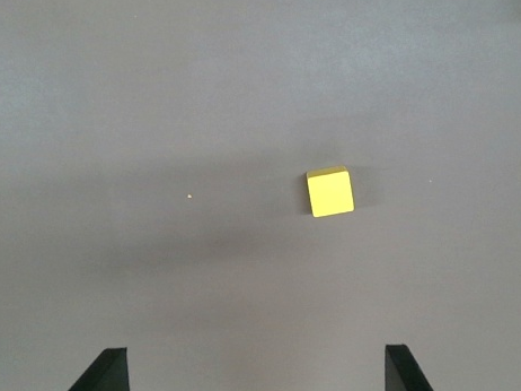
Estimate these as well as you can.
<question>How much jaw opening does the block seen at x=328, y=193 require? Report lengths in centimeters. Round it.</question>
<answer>5 cm</answer>
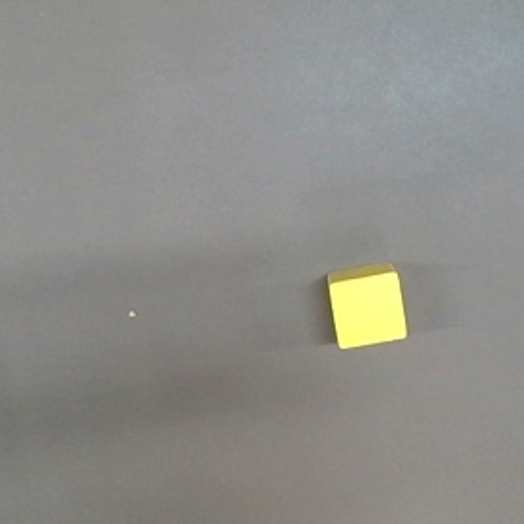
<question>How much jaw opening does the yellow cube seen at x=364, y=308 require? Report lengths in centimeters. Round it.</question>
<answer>5 cm</answer>
